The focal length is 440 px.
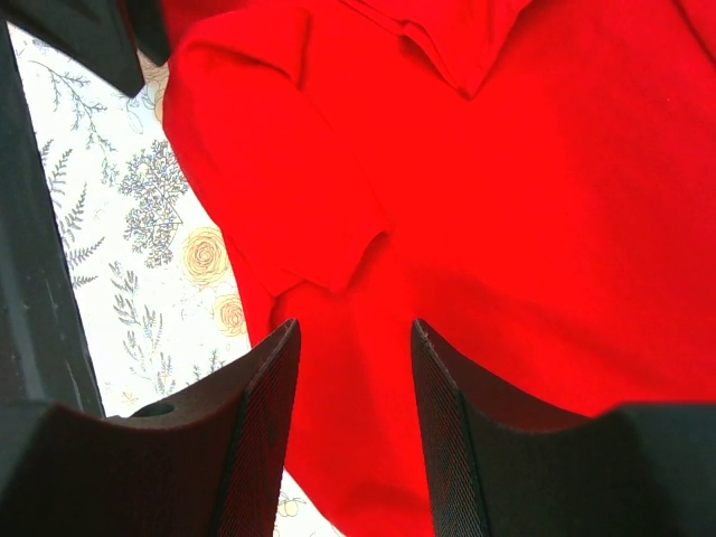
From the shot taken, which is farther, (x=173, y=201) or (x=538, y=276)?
(x=173, y=201)

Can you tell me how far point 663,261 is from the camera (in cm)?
20.7

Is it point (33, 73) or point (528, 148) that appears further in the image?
point (33, 73)

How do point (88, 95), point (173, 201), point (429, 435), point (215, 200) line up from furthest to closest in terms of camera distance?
1. point (88, 95)
2. point (173, 201)
3. point (215, 200)
4. point (429, 435)

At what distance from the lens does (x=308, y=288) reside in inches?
10.08

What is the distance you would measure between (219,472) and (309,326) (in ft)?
0.618

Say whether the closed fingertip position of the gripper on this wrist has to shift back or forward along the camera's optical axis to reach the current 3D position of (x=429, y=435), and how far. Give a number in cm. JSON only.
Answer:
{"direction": "back", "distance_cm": 3.6}

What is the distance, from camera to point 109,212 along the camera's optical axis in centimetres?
30.2

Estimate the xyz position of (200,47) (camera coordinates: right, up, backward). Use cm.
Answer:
(-8.4, 12.0, -23.1)

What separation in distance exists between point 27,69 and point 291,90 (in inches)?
8.94

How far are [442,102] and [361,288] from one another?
0.367ft

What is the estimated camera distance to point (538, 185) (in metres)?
0.226

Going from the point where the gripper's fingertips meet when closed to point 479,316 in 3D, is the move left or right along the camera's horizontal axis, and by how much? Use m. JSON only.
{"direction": "right", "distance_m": 0.065}

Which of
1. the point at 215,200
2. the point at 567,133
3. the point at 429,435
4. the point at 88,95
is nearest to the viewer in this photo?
the point at 429,435

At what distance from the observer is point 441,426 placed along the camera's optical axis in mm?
94

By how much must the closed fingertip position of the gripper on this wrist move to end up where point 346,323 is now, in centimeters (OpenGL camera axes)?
(-0.5, -0.9, -10.0)

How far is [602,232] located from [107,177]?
0.311 metres

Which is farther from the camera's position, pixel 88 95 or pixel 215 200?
pixel 88 95

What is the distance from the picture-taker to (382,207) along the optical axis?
0.247 m

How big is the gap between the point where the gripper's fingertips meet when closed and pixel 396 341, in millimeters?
97

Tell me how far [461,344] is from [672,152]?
0.451 ft

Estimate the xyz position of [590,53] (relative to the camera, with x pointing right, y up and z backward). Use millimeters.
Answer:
(117, 111, -220)

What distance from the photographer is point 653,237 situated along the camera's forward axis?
209mm

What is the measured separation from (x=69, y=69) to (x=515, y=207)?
0.325 metres

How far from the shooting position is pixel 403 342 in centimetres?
24.1

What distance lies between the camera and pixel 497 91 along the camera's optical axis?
23.3 cm

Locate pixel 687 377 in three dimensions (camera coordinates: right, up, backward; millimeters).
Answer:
(152, -48, -200)
